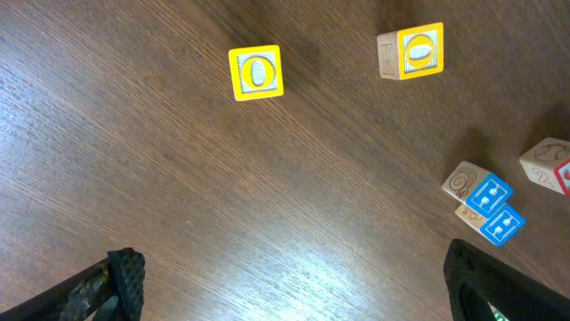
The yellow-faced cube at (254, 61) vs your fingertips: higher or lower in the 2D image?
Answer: Higher
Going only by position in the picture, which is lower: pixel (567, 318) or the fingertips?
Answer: Pixel (567, 318)
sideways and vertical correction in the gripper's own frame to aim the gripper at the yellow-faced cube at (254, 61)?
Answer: Left: 18 millimeters and up: 50 millimeters
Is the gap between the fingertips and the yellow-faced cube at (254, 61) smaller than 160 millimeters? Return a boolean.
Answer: True
